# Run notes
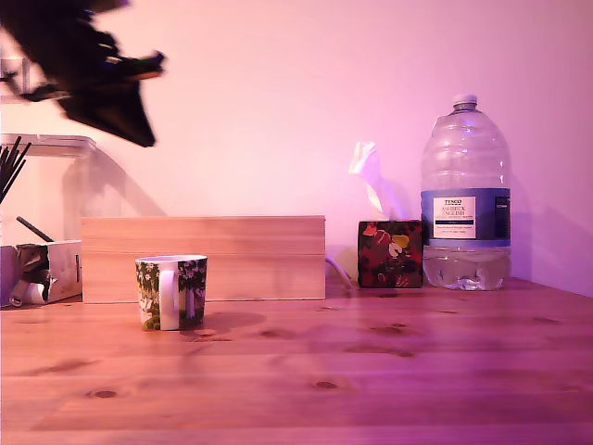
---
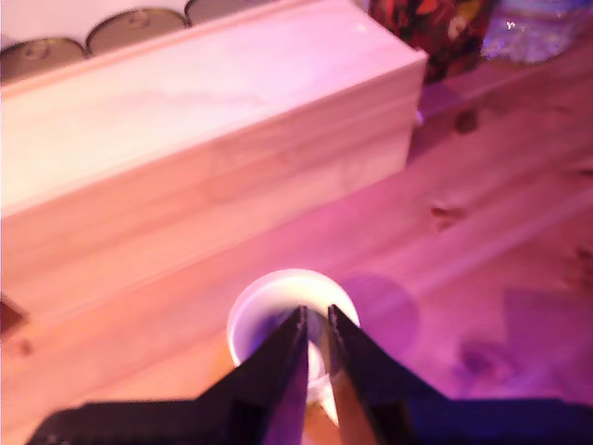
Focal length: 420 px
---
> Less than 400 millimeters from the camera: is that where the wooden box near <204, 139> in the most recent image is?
Yes
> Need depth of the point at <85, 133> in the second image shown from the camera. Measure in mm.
314 millimeters
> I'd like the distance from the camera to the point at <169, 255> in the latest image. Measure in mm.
375 millimeters
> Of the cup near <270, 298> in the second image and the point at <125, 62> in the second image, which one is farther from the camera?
The point at <125, 62> in the second image
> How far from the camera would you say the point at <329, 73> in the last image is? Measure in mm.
339 millimeters
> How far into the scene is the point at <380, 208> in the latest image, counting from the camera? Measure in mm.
425 millimeters
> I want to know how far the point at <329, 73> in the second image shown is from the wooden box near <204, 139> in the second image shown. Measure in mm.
118 millimeters
